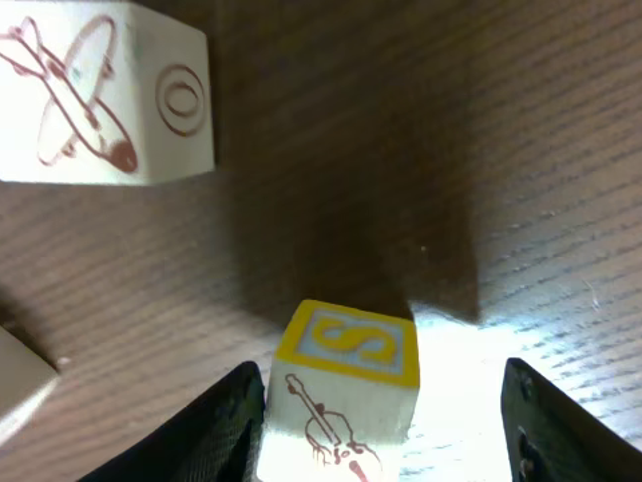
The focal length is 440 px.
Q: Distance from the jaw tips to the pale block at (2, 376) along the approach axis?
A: Around 1.3cm to go.
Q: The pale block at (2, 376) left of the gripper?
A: Yep
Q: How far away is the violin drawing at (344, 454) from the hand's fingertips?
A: The fingertips are 1.3cm from the violin drawing at (344, 454).
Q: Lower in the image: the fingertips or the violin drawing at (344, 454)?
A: The violin drawing at (344, 454) is lower in the image.
